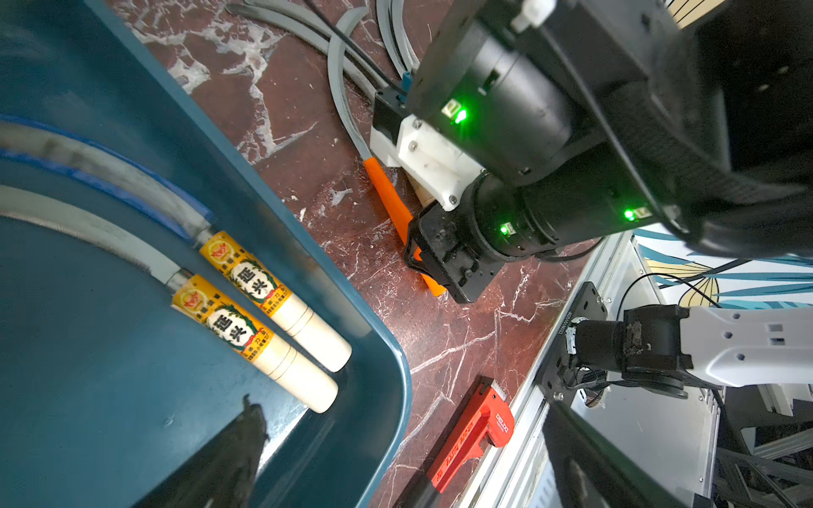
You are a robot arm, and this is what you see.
the dark teal tray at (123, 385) horizontal side vs hand = left
fingertips to the orange-handled sickle (centimetres) = 20.0
forward gap from the jaw tips along the gripper's axis to the dark teal tray (centimetres) = 5.7
